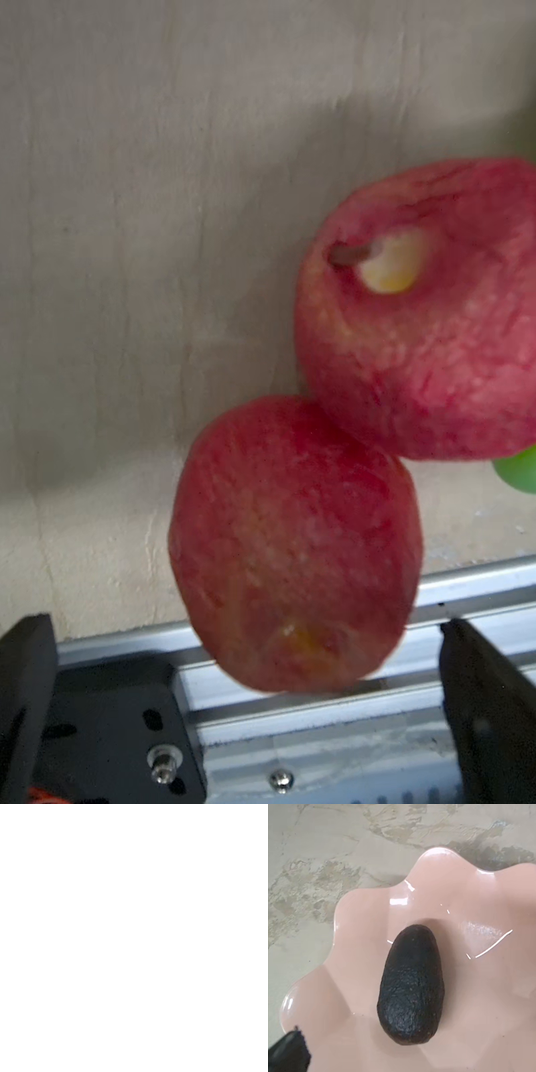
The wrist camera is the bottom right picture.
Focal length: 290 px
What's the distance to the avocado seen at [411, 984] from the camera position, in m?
Approx. 0.242 m
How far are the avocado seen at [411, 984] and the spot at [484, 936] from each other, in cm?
Approx. 8.2 cm
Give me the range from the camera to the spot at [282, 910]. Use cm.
Approx. 41.4 cm
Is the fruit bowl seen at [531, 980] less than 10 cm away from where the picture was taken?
No
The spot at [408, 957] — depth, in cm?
Approx. 25.1 cm
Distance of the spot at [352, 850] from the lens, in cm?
Approx. 40.9 cm
